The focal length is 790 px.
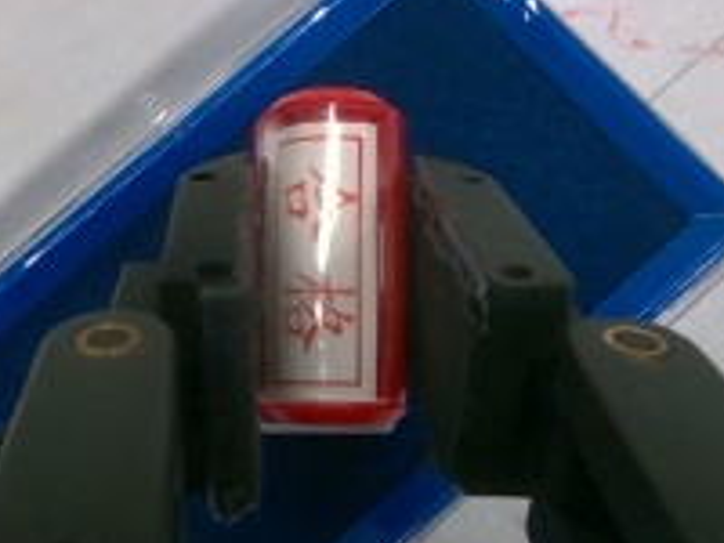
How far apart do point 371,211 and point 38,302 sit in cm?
6.8

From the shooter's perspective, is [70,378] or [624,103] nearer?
[70,378]

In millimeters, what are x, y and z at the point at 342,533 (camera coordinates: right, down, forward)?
(-4, 45, 134)

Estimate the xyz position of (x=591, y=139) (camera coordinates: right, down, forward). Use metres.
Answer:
(0.040, -0.023, 0.146)

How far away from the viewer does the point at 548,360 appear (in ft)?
0.284

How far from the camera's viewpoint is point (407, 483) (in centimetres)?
13.5

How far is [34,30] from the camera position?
0.159 metres

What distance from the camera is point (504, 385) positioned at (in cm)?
8.7

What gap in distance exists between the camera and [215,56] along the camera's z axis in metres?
0.160

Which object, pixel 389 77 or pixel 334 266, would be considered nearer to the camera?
pixel 334 266

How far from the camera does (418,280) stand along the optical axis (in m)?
0.107

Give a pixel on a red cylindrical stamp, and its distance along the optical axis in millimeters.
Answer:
(331,258), 105 millimeters

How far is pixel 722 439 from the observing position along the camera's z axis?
6.9 centimetres

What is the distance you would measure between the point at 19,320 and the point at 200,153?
0.045m

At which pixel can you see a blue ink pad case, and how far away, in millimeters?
(573,139), 146 millimeters

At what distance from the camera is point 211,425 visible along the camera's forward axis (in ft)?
0.283

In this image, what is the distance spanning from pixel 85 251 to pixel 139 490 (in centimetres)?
8.8

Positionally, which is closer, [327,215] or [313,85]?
[327,215]

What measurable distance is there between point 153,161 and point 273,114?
38mm
